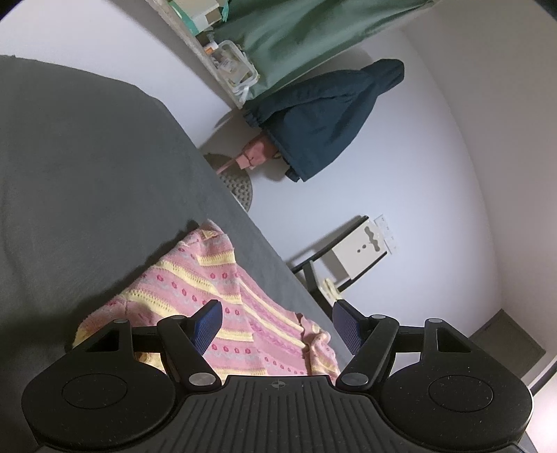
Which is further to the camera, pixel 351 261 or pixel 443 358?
pixel 351 261

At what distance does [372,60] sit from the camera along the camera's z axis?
1.468m

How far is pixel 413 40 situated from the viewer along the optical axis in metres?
1.399

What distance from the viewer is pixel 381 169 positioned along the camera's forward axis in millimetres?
1729

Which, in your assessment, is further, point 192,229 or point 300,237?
point 300,237

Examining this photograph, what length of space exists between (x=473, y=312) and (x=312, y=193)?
7.648 ft

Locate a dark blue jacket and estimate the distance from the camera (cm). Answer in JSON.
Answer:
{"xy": [320, 122], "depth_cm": 127.4}

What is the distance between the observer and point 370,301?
2.040 m

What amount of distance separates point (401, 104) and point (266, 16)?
1189mm

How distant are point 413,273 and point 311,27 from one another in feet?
6.485

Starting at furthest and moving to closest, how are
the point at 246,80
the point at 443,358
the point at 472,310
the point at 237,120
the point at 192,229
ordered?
the point at 472,310 > the point at 237,120 > the point at 246,80 > the point at 192,229 > the point at 443,358

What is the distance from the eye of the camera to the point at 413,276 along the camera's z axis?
2004mm

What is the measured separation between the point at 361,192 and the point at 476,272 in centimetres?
161.5

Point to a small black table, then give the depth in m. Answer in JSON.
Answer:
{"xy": [314, 281], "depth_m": 1.636}

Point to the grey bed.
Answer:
(87, 181)

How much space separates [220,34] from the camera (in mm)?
915

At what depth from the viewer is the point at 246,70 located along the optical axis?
100.7 cm

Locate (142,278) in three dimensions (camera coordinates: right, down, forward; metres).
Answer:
(-0.107, 0.034, 0.178)

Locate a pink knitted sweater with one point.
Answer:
(222,296)

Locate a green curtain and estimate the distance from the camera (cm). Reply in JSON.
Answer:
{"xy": [296, 31], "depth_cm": 96.4}

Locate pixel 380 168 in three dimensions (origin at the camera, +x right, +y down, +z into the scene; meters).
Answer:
(0.730, -0.475, 1.729)

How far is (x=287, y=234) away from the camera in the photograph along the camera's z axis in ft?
6.034
